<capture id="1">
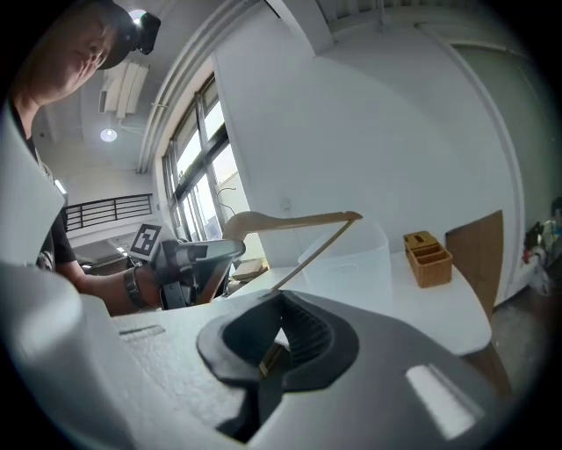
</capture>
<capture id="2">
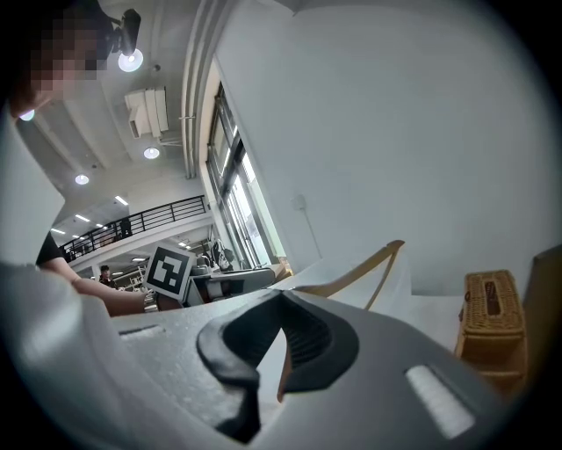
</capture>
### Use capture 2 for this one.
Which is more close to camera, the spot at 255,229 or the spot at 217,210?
The spot at 255,229

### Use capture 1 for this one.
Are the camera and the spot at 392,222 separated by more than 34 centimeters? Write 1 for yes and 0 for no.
1

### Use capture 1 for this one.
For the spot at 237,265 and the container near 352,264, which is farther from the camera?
The spot at 237,265

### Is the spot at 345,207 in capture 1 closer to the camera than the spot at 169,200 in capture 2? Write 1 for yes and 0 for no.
1

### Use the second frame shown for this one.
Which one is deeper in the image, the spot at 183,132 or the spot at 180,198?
The spot at 180,198

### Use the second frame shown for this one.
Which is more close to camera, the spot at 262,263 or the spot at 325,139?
The spot at 325,139

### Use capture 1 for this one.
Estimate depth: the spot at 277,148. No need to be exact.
103 centimeters

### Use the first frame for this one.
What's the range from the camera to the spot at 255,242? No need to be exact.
177 centimeters

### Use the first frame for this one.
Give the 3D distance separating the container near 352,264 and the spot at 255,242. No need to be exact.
158 centimeters

